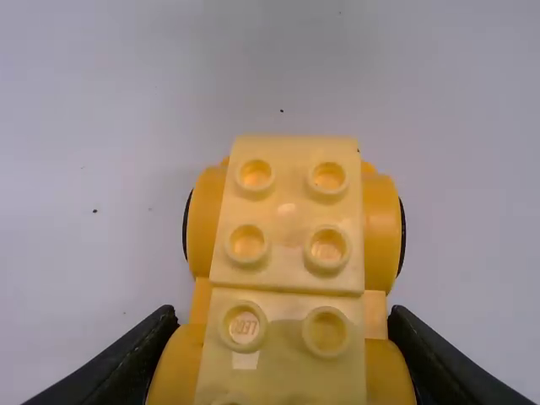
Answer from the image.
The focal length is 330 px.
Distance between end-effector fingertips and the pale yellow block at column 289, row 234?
0.037 meters
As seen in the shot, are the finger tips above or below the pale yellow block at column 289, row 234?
below
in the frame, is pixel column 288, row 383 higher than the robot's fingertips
no
